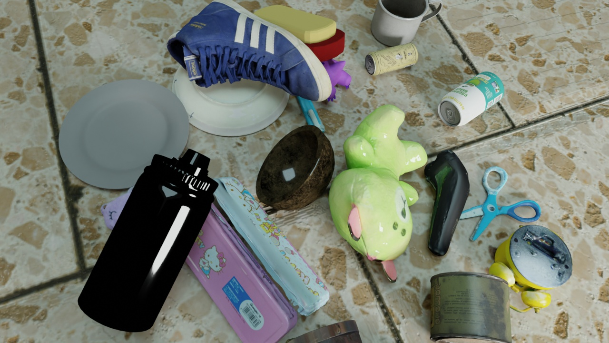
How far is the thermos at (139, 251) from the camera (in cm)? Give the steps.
Opposite edges: (195, 151), (107, 327)
True size across the line of sight: about 22.0 cm
Apparent size = sqrt((195 - 107)^2 + (327 - 151)^2) = 197 px
Focal length: about 440 px
Distance = focal length * true size / apparent size = 440 * 22.0 / 197 = 49.1 cm
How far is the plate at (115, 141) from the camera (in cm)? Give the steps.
Opposite edges: (59, 134), (189, 134)
True size across the line of sight: about 18.6 cm
Apparent size = 189 - 59 = 130 px
Distance = focal length * true size / apparent size = 440 * 18.6 / 130 = 63.0 cm
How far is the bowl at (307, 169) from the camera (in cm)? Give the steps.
Opposite edges: (296, 128), (296, 209)
True size across the line of sight: about 10.8 cm
Apparent size = 209 - 128 = 81 px
Distance = focal length * true size / apparent size = 440 * 10.8 / 81 = 58.7 cm
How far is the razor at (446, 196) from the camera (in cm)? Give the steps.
Opposite edges: (440, 152), (445, 254)
True size across the line of sight: about 14.3 cm
Apparent size = sqrt((445 - 440)^2 + (254 - 152)^2) = 102 px
Distance = focal length * true size / apparent size = 440 * 14.3 / 102 = 61.7 cm
